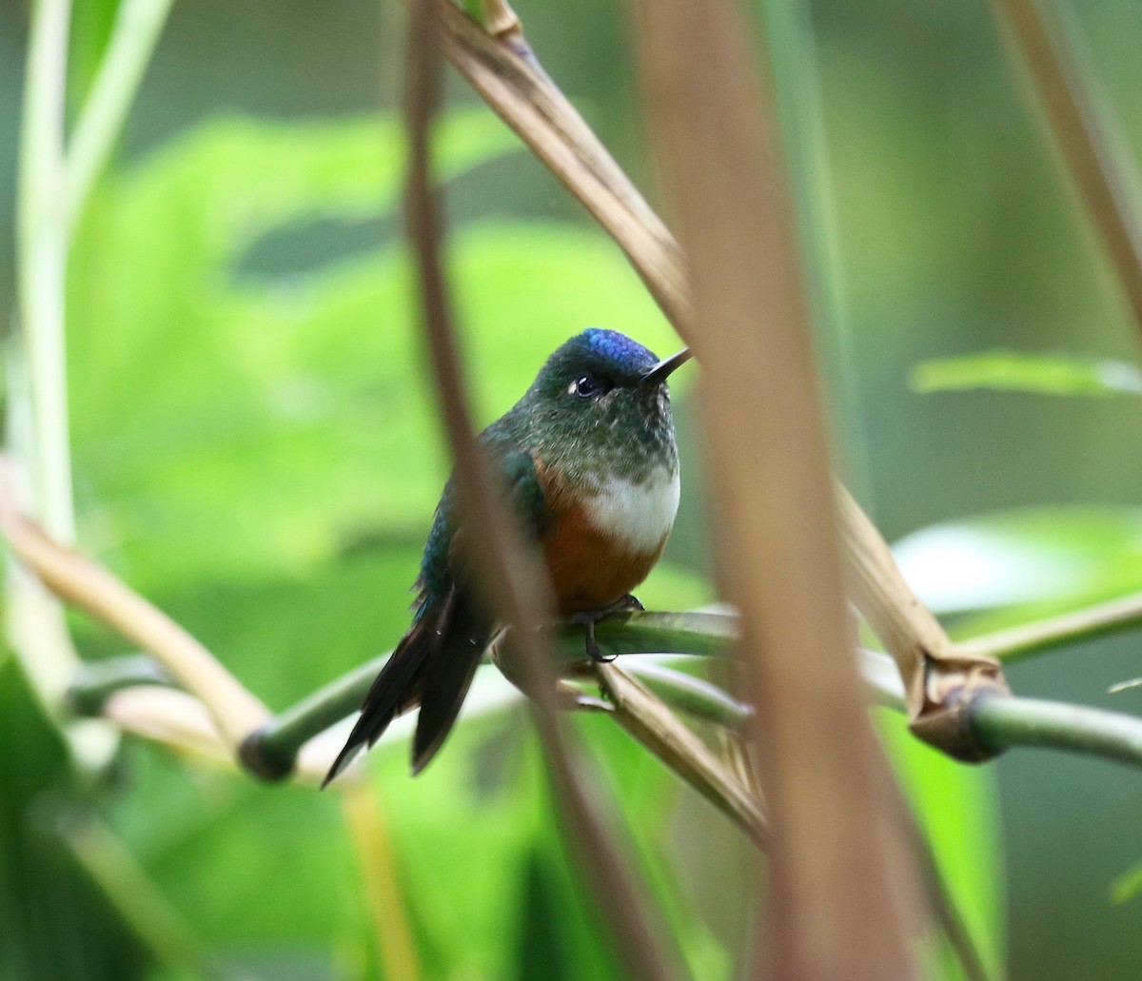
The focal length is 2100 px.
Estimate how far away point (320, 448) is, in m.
0.43
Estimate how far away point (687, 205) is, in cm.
14.2
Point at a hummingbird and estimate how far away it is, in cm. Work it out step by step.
Pixel: (565, 509)
Edges: (325, 783), (685, 348)
Span in pixels = sqrt((685 - 325)^2 + (783 - 348)^2) = 565 px
Real span ≈ 7.8 cm
Depth = focal length * real span / span in pixels = 2100 * 7.8 / 565 = 29.0 cm
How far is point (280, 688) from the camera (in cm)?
40.9
